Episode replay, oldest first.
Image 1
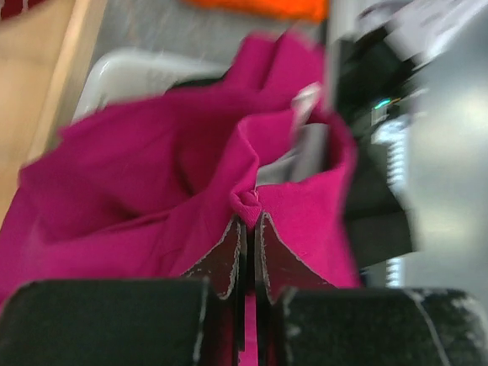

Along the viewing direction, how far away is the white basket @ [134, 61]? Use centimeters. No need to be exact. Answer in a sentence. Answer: The white basket @ [134, 61] lies at roughly 36 cm from the camera.
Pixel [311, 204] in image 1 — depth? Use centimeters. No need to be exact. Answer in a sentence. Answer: The range from the camera to pixel [311, 204] in image 1 is 18 cm.
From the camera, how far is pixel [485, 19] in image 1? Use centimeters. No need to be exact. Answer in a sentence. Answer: Pixel [485, 19] in image 1 lies at roughly 58 cm from the camera.
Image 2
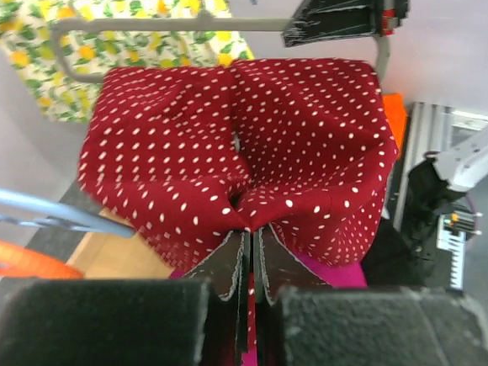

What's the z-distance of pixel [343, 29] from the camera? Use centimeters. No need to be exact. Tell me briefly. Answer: The camera sees pixel [343, 29] at a depth of 28 cm.
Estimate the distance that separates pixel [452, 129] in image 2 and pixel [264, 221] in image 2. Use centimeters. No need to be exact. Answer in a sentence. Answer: The Euclidean distance from pixel [452, 129] in image 2 to pixel [264, 221] in image 2 measures 80 cm.
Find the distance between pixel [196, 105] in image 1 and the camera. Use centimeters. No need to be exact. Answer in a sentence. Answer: The photo places pixel [196, 105] in image 1 at a depth of 25 cm.
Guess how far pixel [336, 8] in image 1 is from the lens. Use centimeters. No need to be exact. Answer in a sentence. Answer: The distance from the camera to pixel [336, 8] in image 1 is 53 cm.
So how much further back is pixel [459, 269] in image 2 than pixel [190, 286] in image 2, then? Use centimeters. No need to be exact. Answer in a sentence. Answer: Behind pixel [190, 286] in image 2, at a greater camera distance, sits pixel [459, 269] in image 2, by 56 cm.
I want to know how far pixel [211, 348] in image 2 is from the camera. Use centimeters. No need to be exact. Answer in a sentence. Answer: In camera coordinates, pixel [211, 348] in image 2 has a depth of 5 cm.
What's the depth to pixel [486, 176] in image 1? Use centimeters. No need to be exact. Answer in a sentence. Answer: From where the picture was taken, pixel [486, 176] in image 1 is about 52 cm away.
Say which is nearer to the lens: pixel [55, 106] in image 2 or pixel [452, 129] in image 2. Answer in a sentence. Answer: Between pixel [55, 106] in image 2 and pixel [452, 129] in image 2, the one that comes first in depth is pixel [55, 106] in image 2.
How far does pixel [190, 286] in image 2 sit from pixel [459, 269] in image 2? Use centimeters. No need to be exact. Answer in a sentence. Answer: The Euclidean distance from pixel [459, 269] in image 2 to pixel [190, 286] in image 2 measures 71 cm.
